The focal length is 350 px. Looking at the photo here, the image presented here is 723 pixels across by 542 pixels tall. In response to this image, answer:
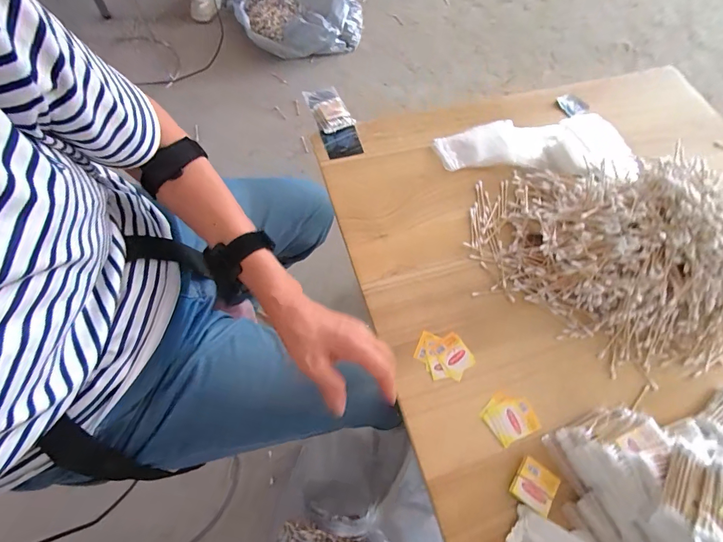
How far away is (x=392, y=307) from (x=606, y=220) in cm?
29.5

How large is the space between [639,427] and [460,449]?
186 mm

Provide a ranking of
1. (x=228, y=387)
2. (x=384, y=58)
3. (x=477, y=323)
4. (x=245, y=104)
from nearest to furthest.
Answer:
(x=228, y=387)
(x=477, y=323)
(x=245, y=104)
(x=384, y=58)

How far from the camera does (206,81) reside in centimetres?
134.7

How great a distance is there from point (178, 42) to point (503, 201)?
5.171 feet

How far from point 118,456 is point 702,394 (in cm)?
67.8

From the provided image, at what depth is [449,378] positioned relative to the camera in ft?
1.433

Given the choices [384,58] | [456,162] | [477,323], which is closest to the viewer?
[477,323]

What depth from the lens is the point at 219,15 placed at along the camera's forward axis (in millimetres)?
1358

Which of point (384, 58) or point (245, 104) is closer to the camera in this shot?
point (245, 104)

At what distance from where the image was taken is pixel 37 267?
20.7 cm

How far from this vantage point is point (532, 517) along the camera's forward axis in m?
0.363

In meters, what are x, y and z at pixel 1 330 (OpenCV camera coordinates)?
(-0.203, 0.033, 0.196)

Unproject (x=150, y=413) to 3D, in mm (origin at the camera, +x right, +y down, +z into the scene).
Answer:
(-219, 148, 359)

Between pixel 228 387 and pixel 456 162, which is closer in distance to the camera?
pixel 228 387

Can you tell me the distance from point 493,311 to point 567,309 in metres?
0.101

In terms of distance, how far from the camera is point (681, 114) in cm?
65.5

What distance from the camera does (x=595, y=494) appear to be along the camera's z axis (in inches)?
14.49

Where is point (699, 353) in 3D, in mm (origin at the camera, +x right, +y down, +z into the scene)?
(450, 110, 462)

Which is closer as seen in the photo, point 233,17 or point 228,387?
point 228,387

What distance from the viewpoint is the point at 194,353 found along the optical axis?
39.6 cm

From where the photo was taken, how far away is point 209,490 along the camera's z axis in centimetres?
79.9

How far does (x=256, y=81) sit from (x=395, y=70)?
56.7 centimetres
